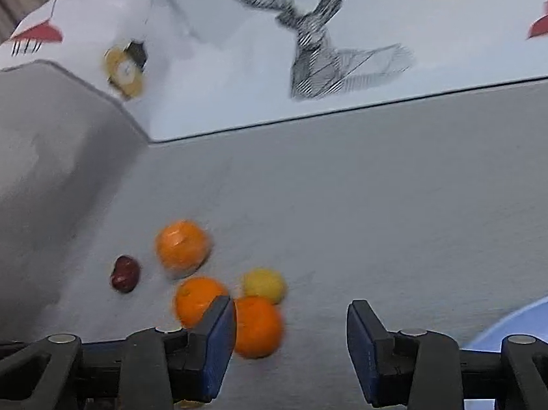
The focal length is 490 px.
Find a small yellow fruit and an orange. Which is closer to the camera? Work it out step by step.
Small yellow fruit: at (261, 281), depth ~ 30.2 cm
Orange: at (261, 327), depth ~ 27.4 cm
Depths: 27.4 < 30.2
Closer: orange
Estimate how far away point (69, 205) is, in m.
0.398
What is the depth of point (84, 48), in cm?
44.6
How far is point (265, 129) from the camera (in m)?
0.450
